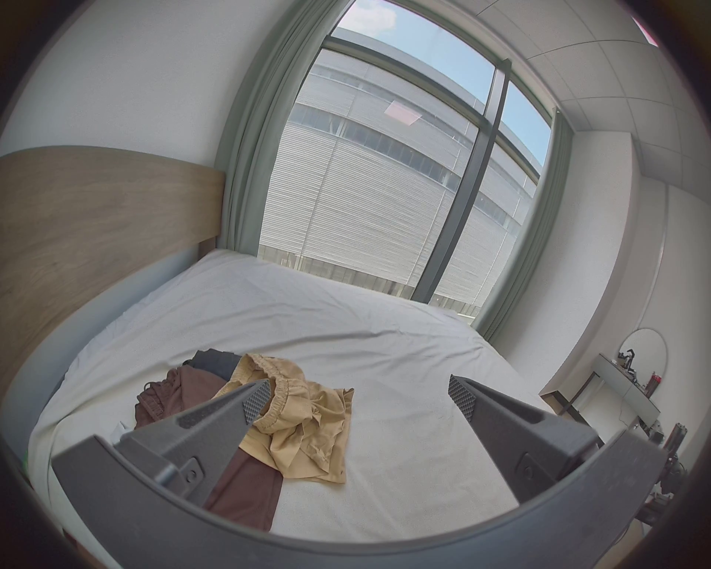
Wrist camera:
Q1. Of the point at [439, 308] and the point at [446, 426], which one is farther from the camera? Answer in a sentence.
A1. The point at [439, 308] is deeper.

Q2. Out of the point at [391, 315] and the point at [317, 448], which one is the farther away? Tell me briefly.
A2. Probably the point at [391, 315].

Q3. How far is the point at [326, 176] beyond the point at [305, 312] as seen from the camera? Answer in a sentence.
A3. The point at [326, 176] is 34 centimetres farther back.

Q4. Quick one: depth of the point at [270, 206]? Tell me briefly.
A4. Maybe 115 centimetres.

Q5. What distance is there between the point at [317, 448] and the point at [270, 206]? Tell me briefly.
A5. Best guess: 129 centimetres.

Q6. Please estimate how far the point at [391, 315] lies from the point at [446, 426]. Tell me briefly.
A6. 68 centimetres or so.

Q7. how far is the point at [439, 308] from the point at [326, 176] in real life
Answer in a sentence.
A7. It comes to 134 centimetres.

